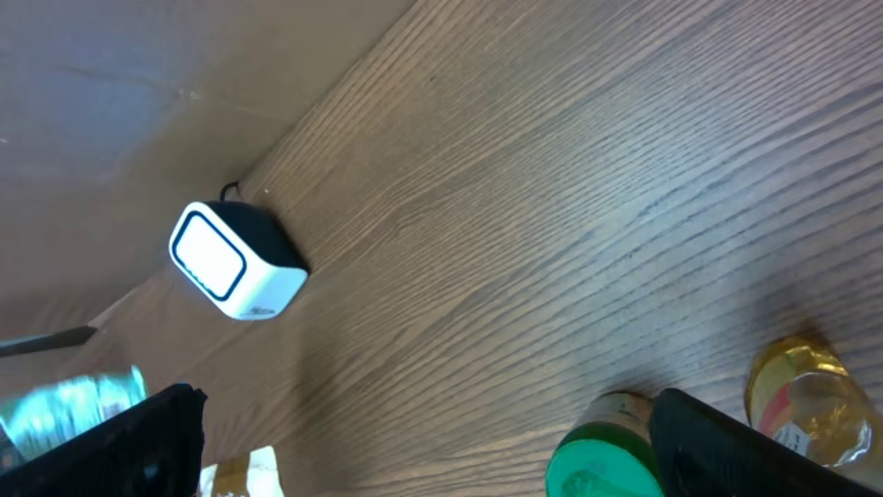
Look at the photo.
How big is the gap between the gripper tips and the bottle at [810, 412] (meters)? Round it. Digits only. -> 0.20
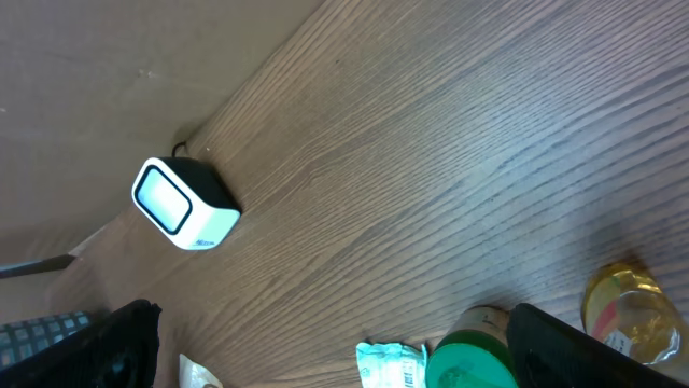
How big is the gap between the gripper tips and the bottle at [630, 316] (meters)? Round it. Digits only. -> 0.20
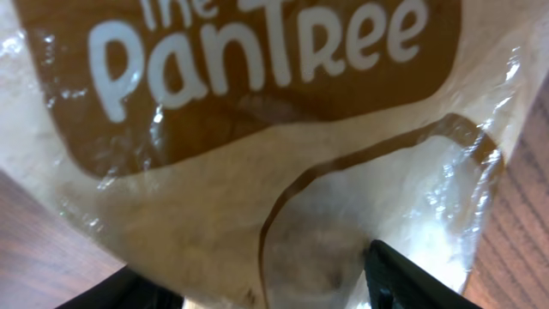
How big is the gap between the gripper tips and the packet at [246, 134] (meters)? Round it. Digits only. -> 0.04
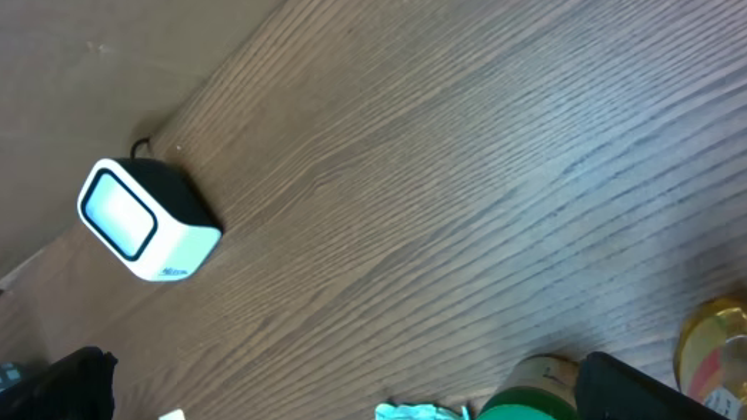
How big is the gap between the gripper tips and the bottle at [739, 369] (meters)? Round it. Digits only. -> 0.20
